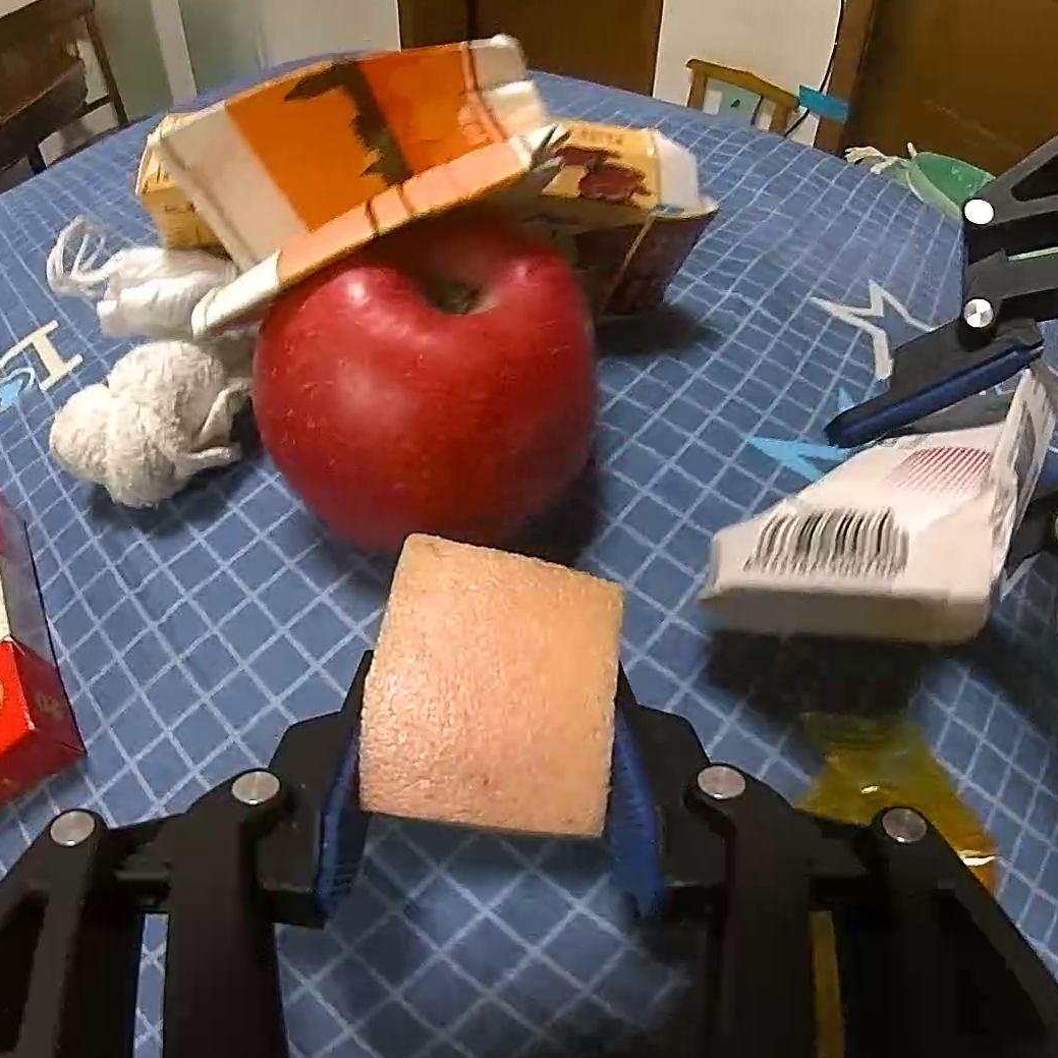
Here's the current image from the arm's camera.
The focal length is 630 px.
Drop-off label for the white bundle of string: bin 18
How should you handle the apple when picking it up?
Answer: Gently, to avoid bruising it.
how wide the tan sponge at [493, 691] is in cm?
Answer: 4.0
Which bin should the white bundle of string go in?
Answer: It should go in bin 18.
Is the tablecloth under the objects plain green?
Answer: No, the tablecloth is blue with a pattern of light lines.
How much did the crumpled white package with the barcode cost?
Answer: I can't tell its price from the photo.
